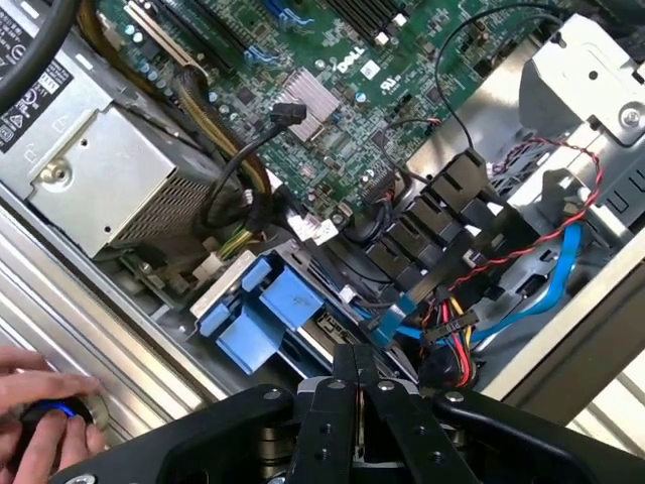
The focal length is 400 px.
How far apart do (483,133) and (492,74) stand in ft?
0.170

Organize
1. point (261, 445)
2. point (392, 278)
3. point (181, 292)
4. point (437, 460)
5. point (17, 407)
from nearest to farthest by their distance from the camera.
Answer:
1. point (437, 460)
2. point (261, 445)
3. point (181, 292)
4. point (392, 278)
5. point (17, 407)

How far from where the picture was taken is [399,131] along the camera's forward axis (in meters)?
0.337

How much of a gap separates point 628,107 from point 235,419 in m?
0.300

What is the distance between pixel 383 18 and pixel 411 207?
173 mm

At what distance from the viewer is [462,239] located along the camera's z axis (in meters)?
0.198

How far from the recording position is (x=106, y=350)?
0.373 meters

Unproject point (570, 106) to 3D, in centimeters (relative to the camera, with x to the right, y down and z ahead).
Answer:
(16.0, -9.0, 25.3)

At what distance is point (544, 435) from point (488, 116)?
0.318m

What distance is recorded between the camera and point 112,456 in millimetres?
77

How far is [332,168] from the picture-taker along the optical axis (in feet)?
1.113

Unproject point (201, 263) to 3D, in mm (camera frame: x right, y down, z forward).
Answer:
(-87, 12, 285)

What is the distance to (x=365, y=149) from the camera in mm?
338

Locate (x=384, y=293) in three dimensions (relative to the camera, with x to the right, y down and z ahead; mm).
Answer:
(42, 32, 269)

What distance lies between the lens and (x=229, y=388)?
0.204m

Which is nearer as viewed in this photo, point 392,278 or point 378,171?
point 392,278

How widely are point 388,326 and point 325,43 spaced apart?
0.868ft

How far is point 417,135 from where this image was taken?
0.337 metres

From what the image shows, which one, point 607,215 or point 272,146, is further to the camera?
point 272,146

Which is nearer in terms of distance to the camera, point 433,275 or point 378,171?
point 433,275

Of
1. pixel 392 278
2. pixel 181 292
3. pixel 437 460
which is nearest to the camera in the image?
pixel 437 460

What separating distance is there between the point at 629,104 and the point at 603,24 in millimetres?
114

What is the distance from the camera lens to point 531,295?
24.9cm
